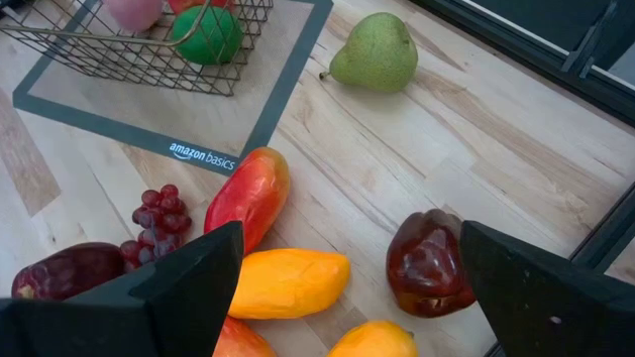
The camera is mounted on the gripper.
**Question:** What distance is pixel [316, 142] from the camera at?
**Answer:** 372 mm

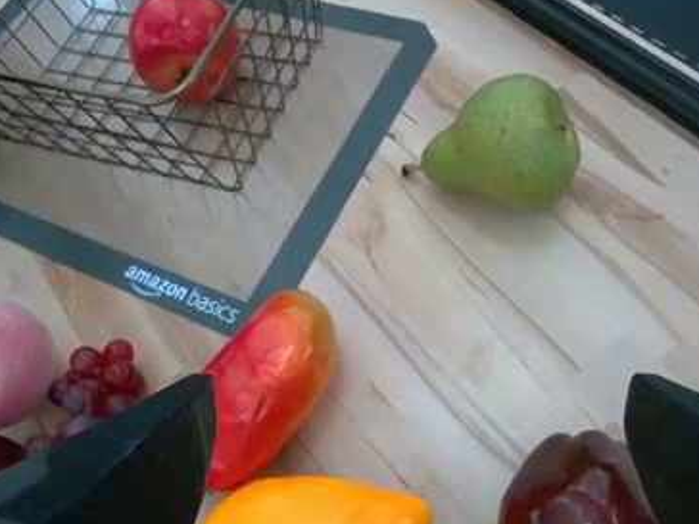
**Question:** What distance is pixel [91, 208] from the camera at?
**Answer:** 470 mm

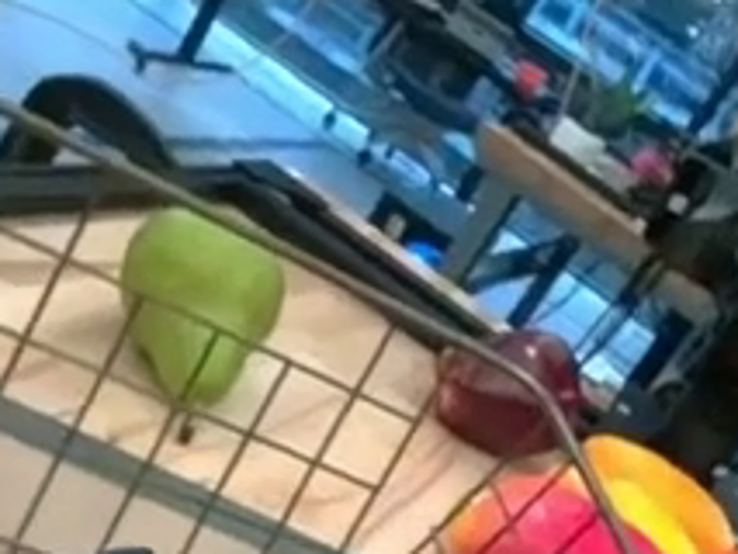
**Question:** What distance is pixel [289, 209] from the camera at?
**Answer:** 821 mm

